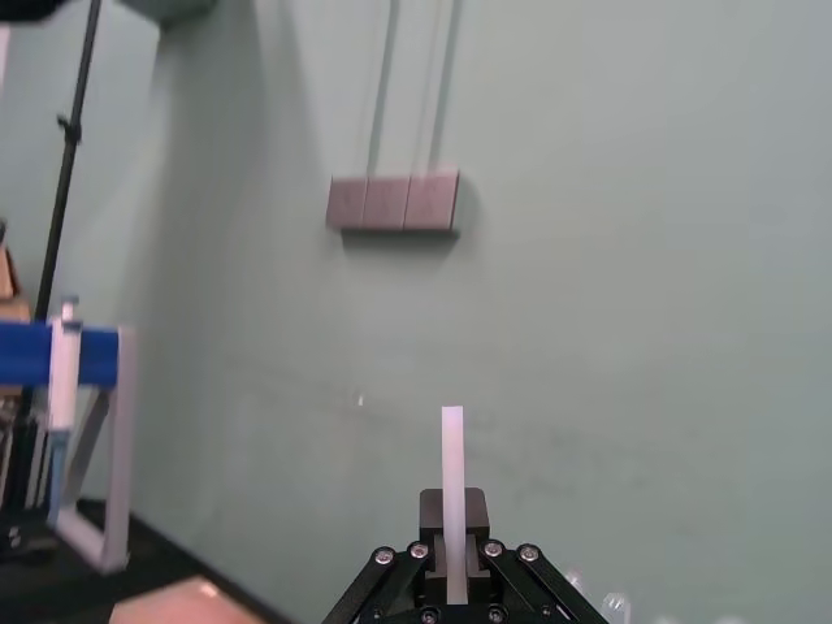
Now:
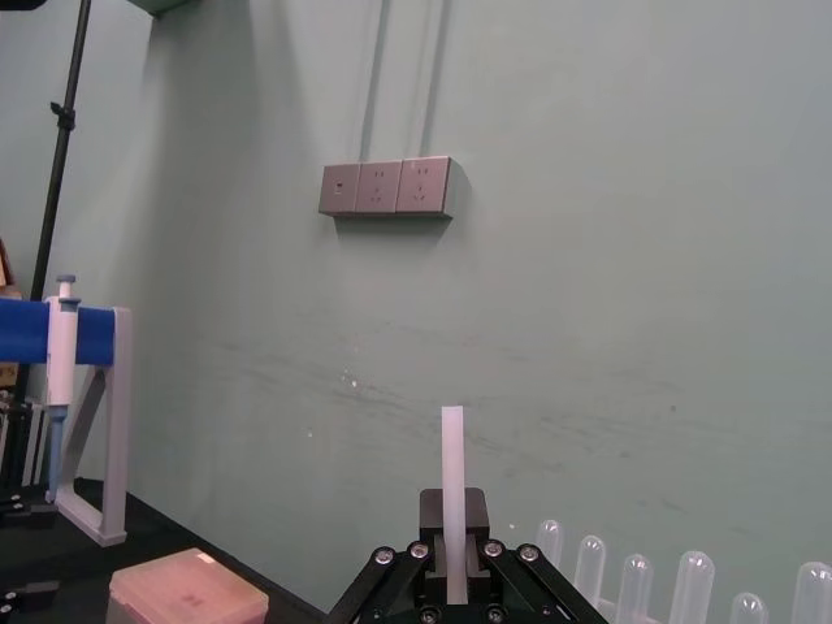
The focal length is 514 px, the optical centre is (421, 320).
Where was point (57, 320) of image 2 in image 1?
[60, 344]
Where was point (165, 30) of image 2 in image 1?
[173, 42]
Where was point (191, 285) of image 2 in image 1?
[197, 298]
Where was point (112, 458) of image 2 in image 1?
[114, 482]
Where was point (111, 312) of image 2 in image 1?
[114, 334]
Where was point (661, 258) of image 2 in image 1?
[675, 278]
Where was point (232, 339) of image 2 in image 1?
[237, 354]
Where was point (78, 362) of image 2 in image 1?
[81, 384]
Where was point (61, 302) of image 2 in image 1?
[64, 325]
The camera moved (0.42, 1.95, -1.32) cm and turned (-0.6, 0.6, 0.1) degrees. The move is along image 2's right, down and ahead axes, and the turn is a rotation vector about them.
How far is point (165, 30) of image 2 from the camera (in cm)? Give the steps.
In image 1: (173, 42)
Lens distortion: small
With the camera's turn undone = (173, 42) rotated by (0.6, -0.6, -0.1) degrees = (164, 34)
Shift in y = 34 - 30 = 4 px, too small to triangulate
Depth by eye ~ 135.7 cm
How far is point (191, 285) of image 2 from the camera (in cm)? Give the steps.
In image 1: (197, 298)
Lens distortion: small
With the camera's turn undone = (197, 298) rotated by (0.6, -0.6, -0.1) degrees = (190, 293)
Shift in y = 293 - 285 = 8 px, too small to triangulate
Depth by eye ~ 117.8 cm
